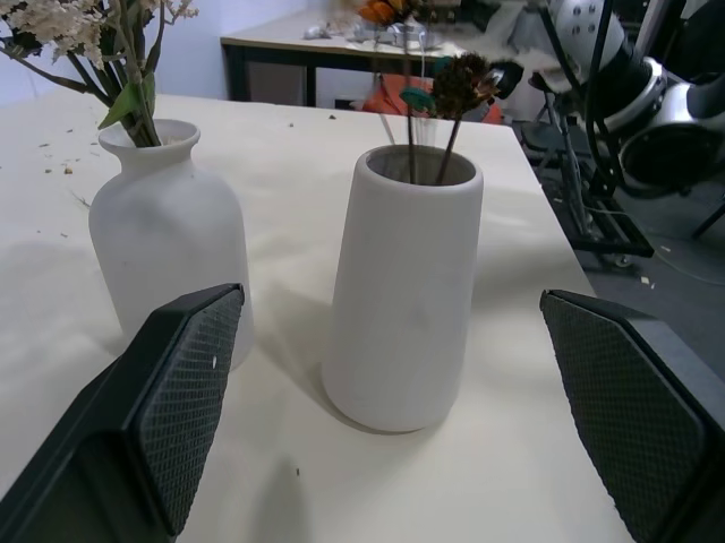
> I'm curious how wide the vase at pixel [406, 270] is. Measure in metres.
Something like 0.065 m.
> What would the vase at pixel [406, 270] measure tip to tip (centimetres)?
I'd say 14.4 cm.
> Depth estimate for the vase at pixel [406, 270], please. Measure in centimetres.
The depth is 19.3 cm.
